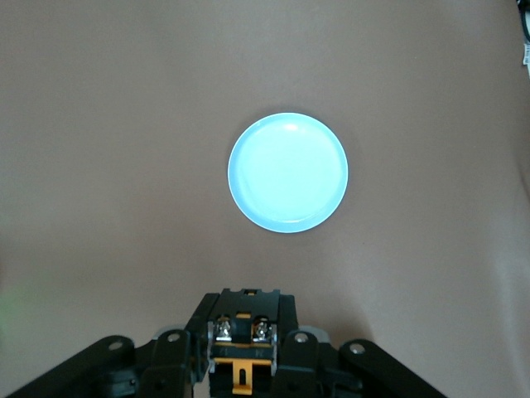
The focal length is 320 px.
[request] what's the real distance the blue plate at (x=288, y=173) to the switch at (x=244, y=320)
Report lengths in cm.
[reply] 39.1 cm
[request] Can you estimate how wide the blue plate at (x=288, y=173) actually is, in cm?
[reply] 18.7 cm
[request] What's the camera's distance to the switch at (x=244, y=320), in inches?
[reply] 5.3 in
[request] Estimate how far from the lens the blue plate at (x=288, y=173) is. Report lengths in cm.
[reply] 51.2 cm
